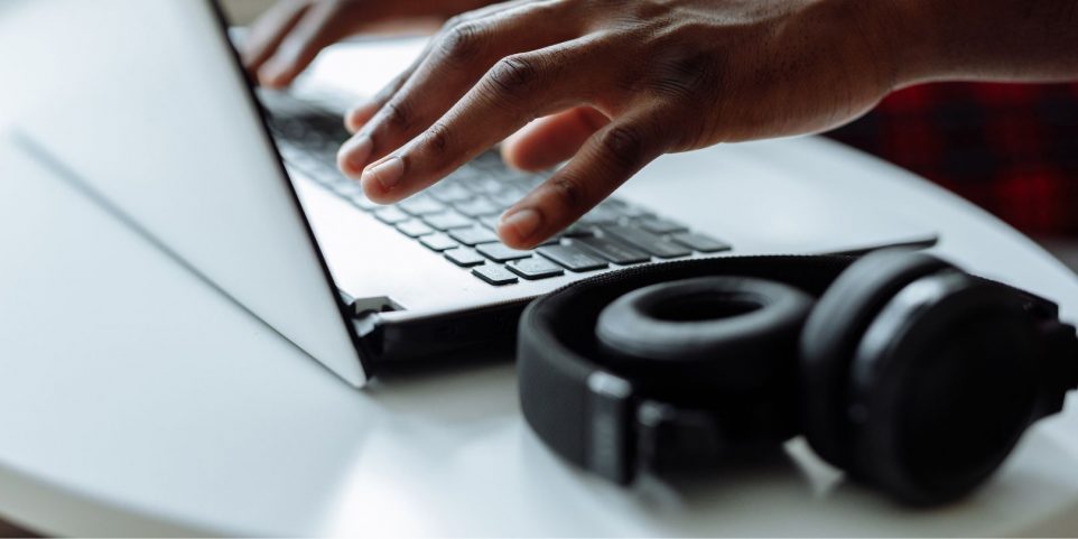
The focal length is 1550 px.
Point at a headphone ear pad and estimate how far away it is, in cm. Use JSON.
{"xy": [845, 337], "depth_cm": 45.8}
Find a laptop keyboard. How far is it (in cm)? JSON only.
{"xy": [480, 211], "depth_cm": 71.9}
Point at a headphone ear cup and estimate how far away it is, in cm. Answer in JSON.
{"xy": [942, 387], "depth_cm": 45.4}
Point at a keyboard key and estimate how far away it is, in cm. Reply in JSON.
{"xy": [647, 241], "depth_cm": 67.8}
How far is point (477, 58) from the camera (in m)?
0.72
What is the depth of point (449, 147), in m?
0.65
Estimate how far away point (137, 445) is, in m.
0.51
